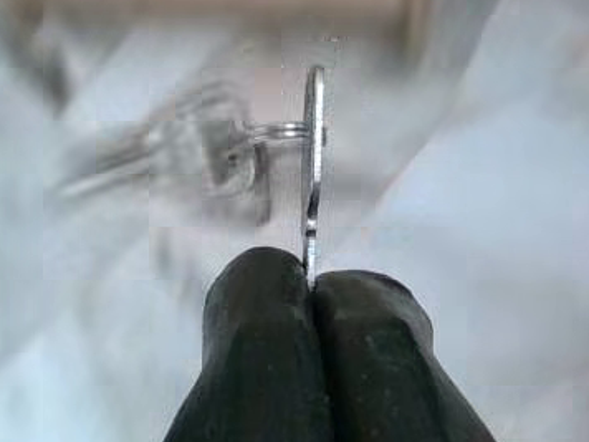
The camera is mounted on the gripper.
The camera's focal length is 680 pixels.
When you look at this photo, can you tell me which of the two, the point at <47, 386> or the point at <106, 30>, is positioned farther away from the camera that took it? Looks like the point at <106, 30>.
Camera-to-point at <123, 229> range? 0.845 m from the camera.
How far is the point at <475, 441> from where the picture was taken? It's roughly 0.062 m from the lens.
